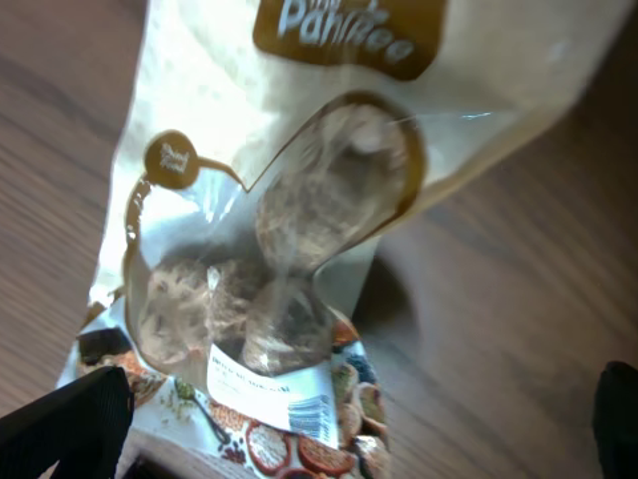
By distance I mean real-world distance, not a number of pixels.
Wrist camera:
Going straight from the point at (x=254, y=200) to the point at (x=218, y=276) covers 3 cm.
Along the camera's viewing axis, the point at (x=11, y=333) is 22 cm out.
When the point at (x=507, y=111) and the point at (x=254, y=200) are compared by distance to the camera, the closer is the point at (x=507, y=111).
The direct distance between the point at (x=138, y=80) and the point at (x=11, y=333) works out to 15 cm.
